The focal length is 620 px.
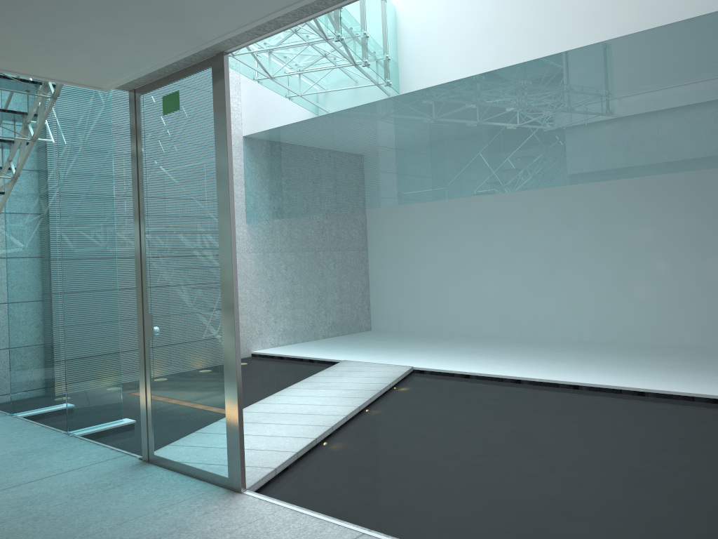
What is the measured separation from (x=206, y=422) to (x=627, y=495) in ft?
6.49

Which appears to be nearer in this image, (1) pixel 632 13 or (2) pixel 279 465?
(2) pixel 279 465

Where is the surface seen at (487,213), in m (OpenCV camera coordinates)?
(1.66, -0.44, 8.04)

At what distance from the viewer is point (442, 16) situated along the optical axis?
226 inches

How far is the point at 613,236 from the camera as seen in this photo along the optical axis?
7.00 m

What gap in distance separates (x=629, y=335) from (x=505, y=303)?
5.01ft

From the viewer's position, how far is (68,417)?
13.2ft

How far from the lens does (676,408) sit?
424cm

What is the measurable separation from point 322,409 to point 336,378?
1.16 m

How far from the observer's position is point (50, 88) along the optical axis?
3756 mm

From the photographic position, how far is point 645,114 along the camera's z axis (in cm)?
460

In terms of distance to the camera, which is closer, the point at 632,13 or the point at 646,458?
the point at 646,458

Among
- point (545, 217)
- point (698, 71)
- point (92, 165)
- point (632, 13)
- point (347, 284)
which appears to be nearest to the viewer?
point (92, 165)

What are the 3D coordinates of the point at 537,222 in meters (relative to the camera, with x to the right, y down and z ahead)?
(2.18, -0.31, 7.59)

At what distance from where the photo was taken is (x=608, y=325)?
7.05 meters

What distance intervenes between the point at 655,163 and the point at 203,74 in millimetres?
3315

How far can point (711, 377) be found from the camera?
4884 mm

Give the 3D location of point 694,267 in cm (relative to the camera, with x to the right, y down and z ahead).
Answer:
(349, 20, 646)

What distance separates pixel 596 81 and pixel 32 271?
14.5ft

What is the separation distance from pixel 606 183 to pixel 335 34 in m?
4.05

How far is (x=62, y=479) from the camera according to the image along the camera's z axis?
3157 mm

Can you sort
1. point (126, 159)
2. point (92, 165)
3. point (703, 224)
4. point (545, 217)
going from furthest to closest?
point (545, 217) > point (703, 224) > point (92, 165) > point (126, 159)

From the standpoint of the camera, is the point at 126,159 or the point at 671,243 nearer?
the point at 126,159
